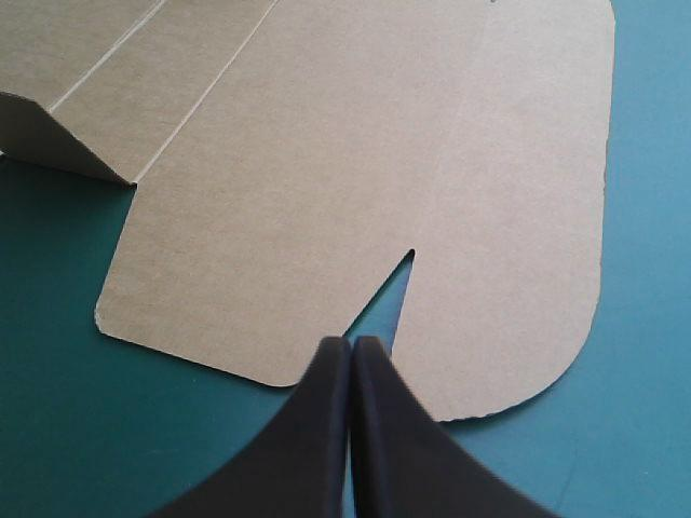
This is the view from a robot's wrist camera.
I want to know how far point (141, 288) is from point (503, 109). [centimeters] 26.1 cm
how far away is point (502, 178) from the camera in this shot
[centimeters] 32.9 cm or so.
How far back from the lens is point (141, 288) in centimeters? Depth: 27.9 cm.
From this vantage point, how far off is point (628, 56) in centimeters? Estimated at 40.7 cm.
What's the camera's distance to point (503, 109) in centimeters? It's roughly 37.2 cm from the lens.
